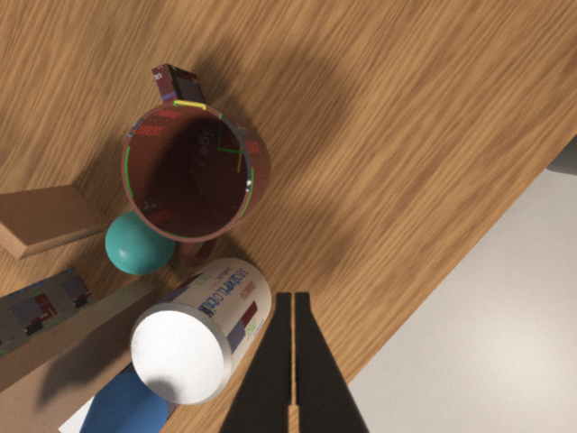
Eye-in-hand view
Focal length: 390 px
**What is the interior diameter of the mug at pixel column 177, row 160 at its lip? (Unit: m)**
0.088

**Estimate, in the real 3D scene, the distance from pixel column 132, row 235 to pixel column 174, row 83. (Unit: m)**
0.123

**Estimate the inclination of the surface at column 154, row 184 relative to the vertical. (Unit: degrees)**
3

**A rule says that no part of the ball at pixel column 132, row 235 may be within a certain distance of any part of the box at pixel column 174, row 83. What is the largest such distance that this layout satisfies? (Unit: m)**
0.089

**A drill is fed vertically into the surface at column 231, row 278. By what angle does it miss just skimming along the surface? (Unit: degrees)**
0

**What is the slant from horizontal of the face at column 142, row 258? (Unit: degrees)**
37

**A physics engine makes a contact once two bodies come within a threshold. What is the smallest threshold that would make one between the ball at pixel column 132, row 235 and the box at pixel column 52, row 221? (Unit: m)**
0.023

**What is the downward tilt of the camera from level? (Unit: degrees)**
74

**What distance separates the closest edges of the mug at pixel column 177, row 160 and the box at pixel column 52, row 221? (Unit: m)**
0.087

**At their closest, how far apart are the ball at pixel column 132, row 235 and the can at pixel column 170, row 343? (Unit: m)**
0.026

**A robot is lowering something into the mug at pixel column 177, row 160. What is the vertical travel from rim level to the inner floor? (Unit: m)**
0.082

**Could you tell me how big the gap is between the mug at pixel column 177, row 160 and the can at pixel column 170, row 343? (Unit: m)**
0.007

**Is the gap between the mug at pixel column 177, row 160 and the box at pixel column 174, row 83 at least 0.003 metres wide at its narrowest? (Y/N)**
Y

